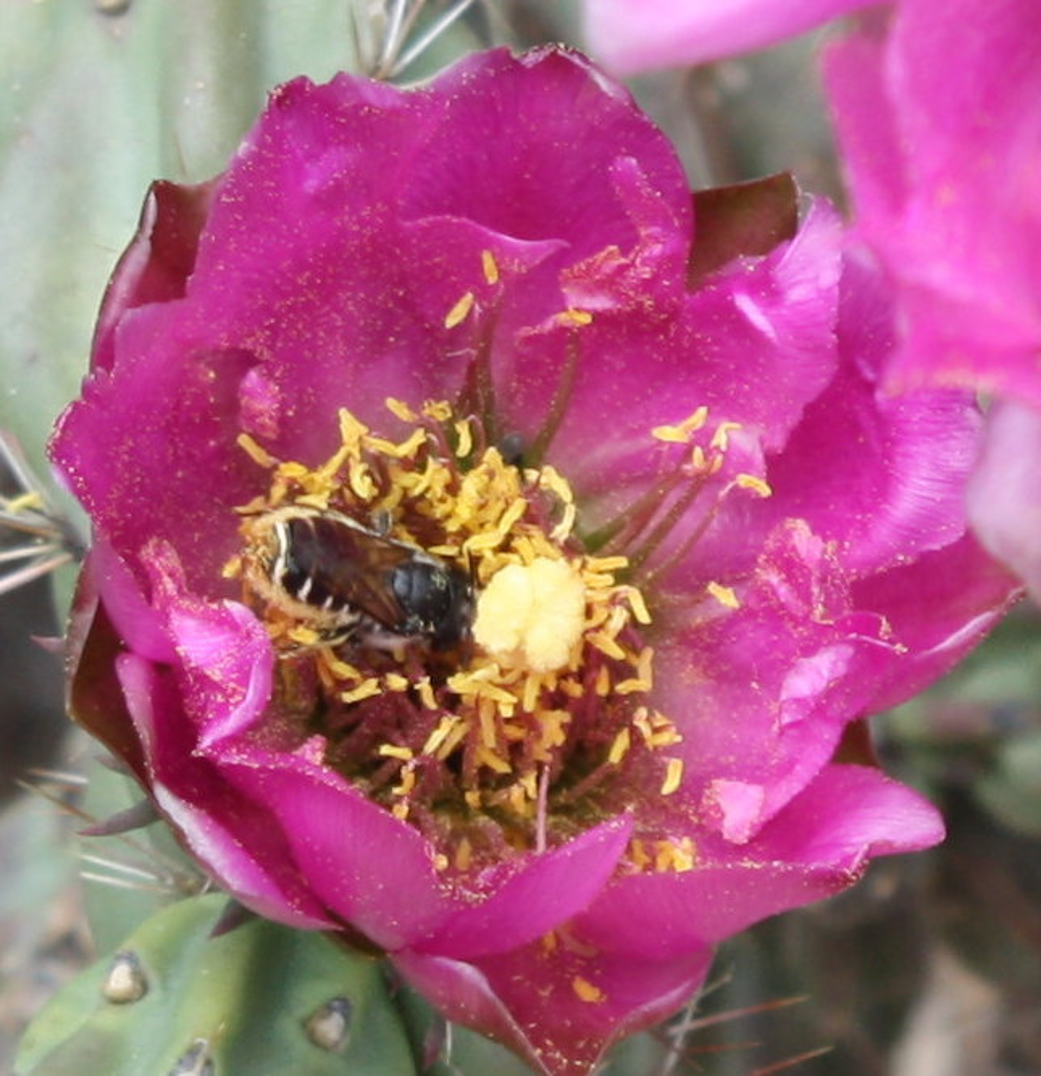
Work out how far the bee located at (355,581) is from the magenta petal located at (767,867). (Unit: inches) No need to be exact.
1 inch
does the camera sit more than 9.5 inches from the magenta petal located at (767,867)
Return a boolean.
False
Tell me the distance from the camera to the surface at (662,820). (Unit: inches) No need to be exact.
6 inches
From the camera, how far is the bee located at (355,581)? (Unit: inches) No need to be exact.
6 inches
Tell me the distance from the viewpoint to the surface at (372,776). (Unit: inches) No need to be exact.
6 inches
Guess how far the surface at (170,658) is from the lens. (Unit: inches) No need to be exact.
5 inches
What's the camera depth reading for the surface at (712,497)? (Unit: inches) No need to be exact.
6 inches
